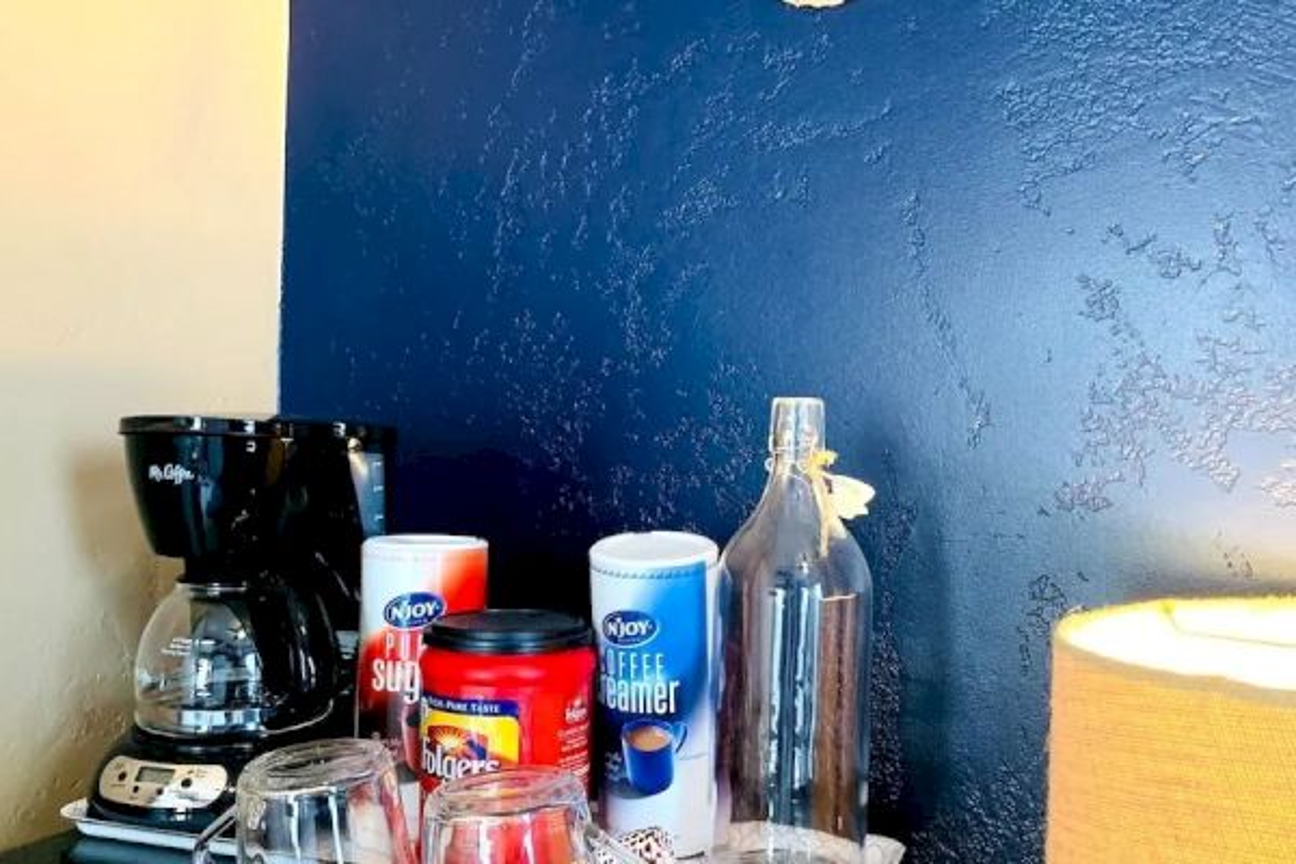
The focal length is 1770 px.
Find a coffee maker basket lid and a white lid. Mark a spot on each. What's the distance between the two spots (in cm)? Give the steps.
Coffee maker basket lid: pixel (253, 426), depth ≈ 105.9 cm
White lid: pixel (653, 551), depth ≈ 101.4 cm
Difference in the image plane ≈ 24.9 cm
Depth difference = 105.9 - 101.4 = 4.5 cm
Straight-line distance = √(difference in the image plane² + depth difference²) = √(24.9² + 4.5²) = 25.3 cm
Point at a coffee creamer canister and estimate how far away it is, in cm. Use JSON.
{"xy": [655, 683], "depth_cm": 98.2}
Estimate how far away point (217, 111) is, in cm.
129.0
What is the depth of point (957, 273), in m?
1.06
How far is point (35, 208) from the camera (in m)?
1.14
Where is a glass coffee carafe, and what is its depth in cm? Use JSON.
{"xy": [234, 662], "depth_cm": 108.1}
